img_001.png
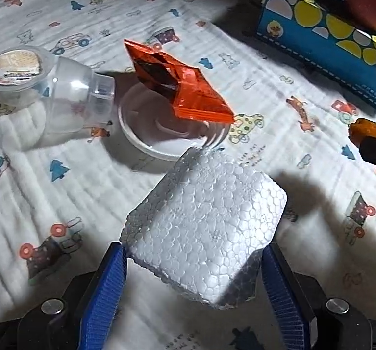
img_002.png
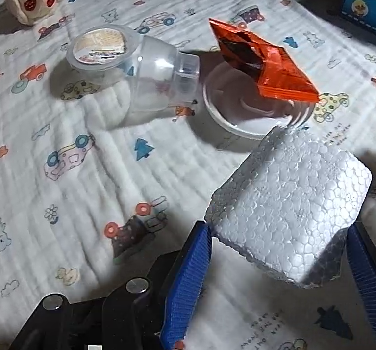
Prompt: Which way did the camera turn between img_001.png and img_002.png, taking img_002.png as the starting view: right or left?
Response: Right

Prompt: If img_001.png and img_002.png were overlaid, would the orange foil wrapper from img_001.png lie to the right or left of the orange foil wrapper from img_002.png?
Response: Left

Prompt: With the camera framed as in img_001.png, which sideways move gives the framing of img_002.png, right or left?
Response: Left

